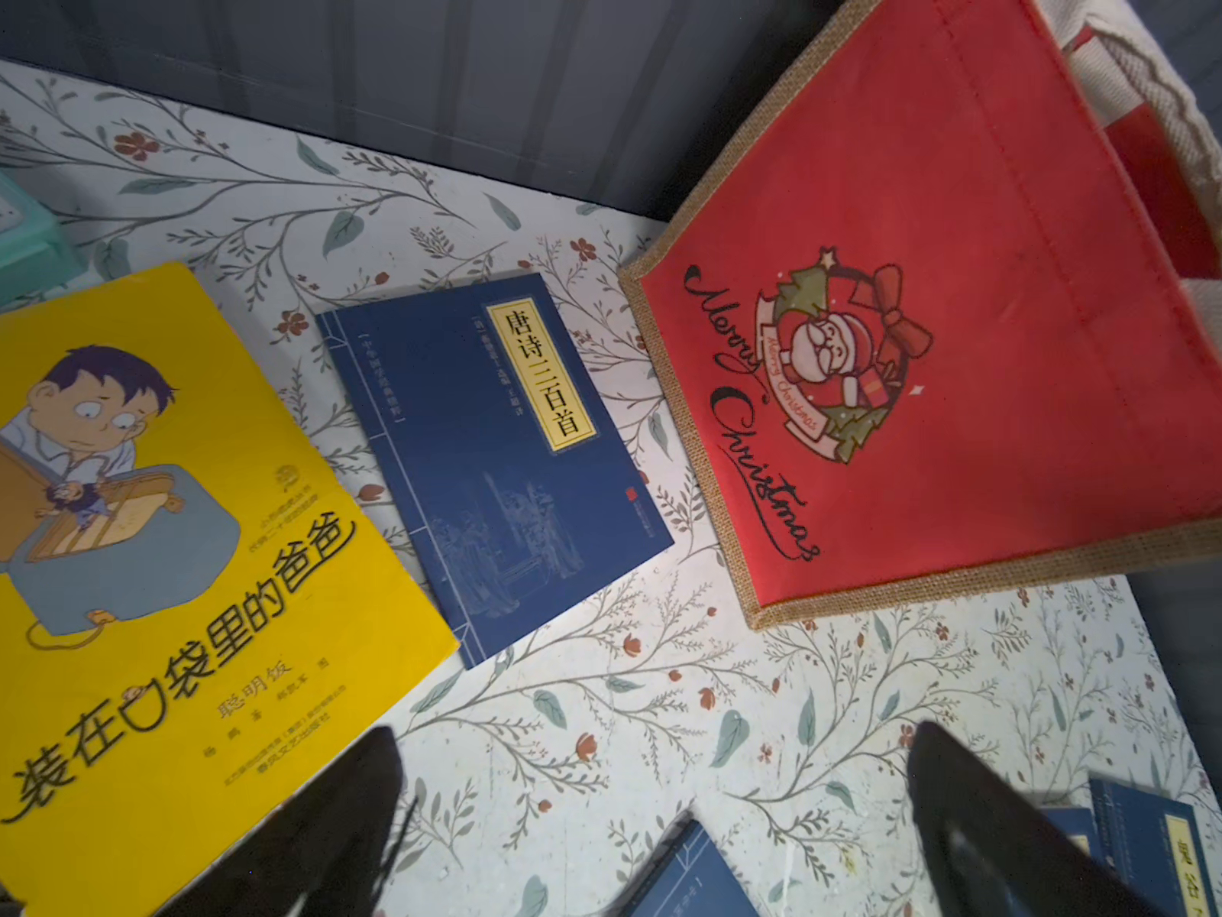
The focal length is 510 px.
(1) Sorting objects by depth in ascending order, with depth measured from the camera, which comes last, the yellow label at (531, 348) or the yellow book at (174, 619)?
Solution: The yellow label.
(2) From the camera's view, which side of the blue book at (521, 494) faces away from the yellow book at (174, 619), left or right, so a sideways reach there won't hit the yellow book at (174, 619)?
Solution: Right.
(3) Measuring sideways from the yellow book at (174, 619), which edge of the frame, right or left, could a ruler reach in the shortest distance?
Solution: Left.
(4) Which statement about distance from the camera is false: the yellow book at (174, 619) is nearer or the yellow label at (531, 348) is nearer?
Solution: The yellow label is nearer.
